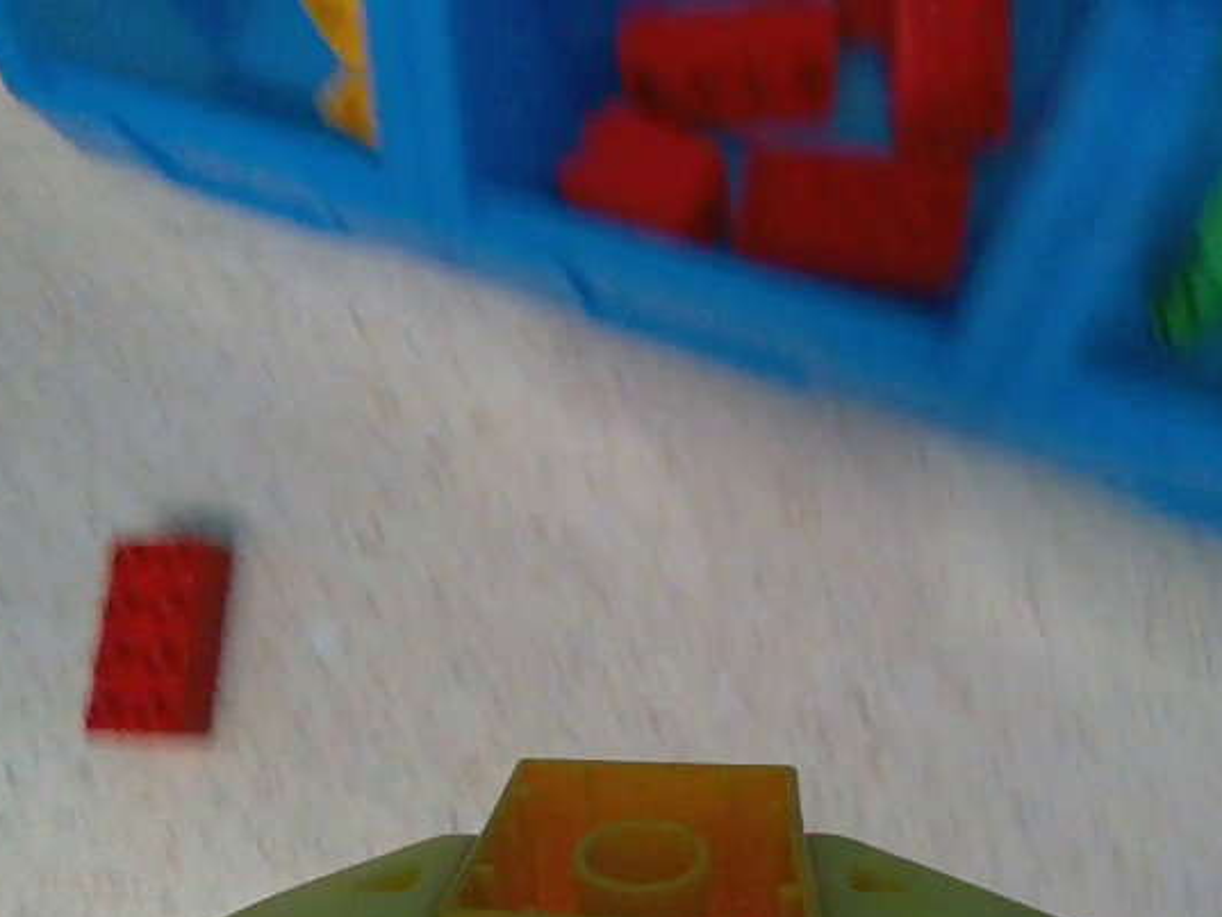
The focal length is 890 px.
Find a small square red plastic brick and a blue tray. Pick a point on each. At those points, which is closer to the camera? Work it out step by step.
Small square red plastic brick: at (645, 171), depth ~ 25.5 cm
Blue tray: at (1043, 362), depth ~ 19.6 cm
Compare the depths: 19.6 < 25.5
Closer: blue tray
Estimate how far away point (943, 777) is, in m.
0.245
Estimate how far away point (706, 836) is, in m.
0.092
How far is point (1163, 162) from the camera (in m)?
0.159
